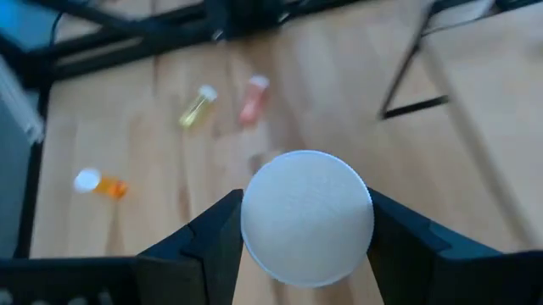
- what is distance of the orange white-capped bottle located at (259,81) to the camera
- Roughly 0.388 metres.
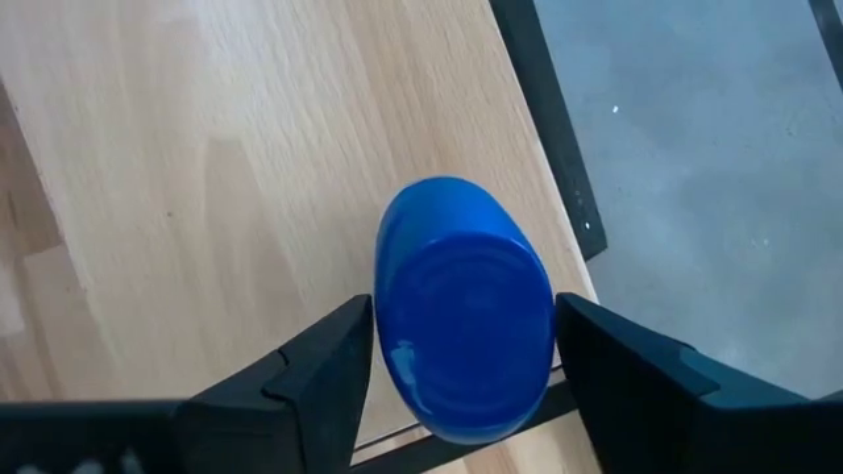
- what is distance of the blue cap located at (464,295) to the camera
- Roughly 0.088 metres.
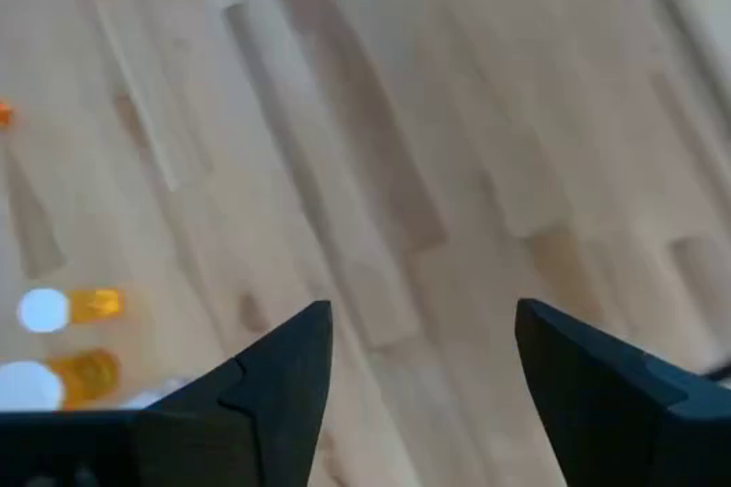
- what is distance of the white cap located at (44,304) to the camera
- Roughly 0.267 metres.
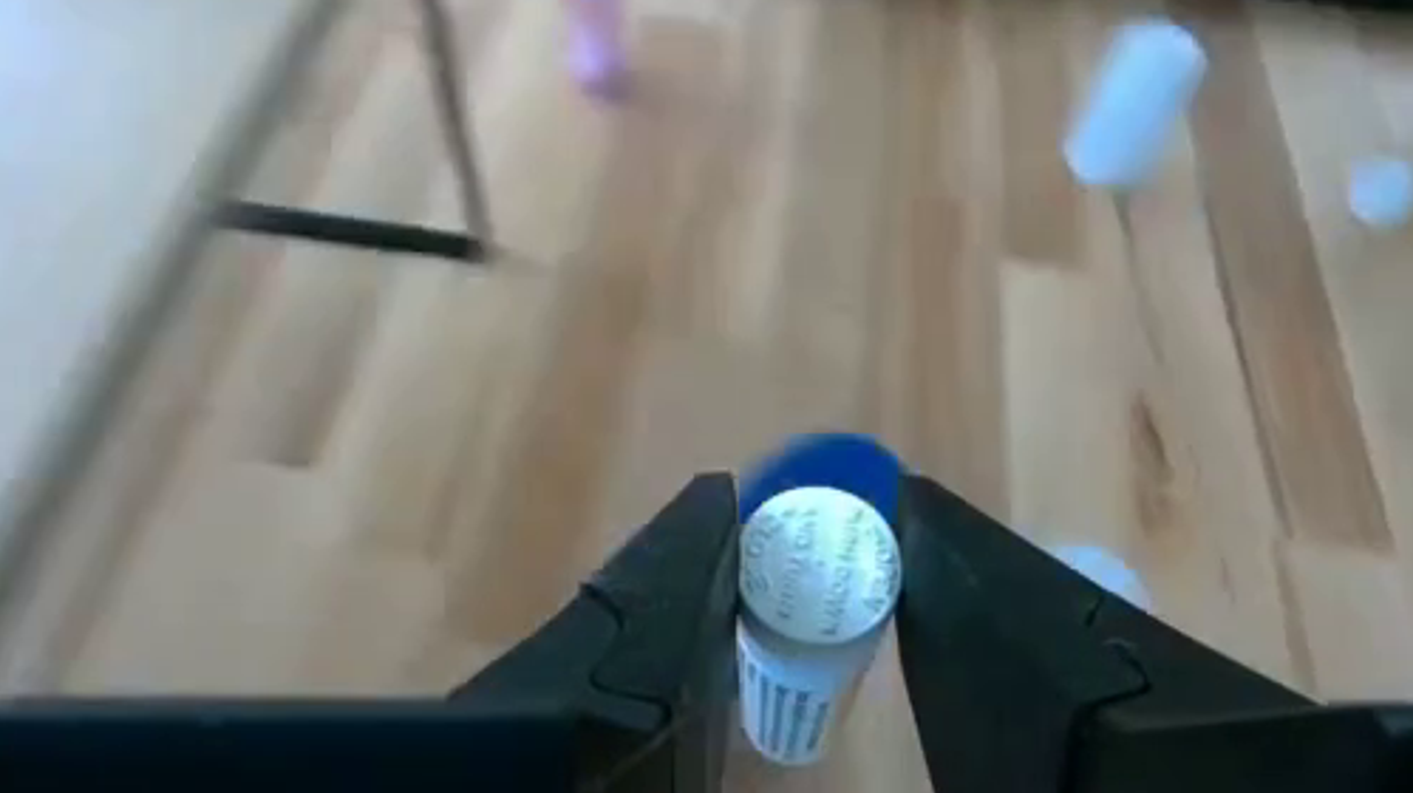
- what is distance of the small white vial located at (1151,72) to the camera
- Roughly 0.343 metres.
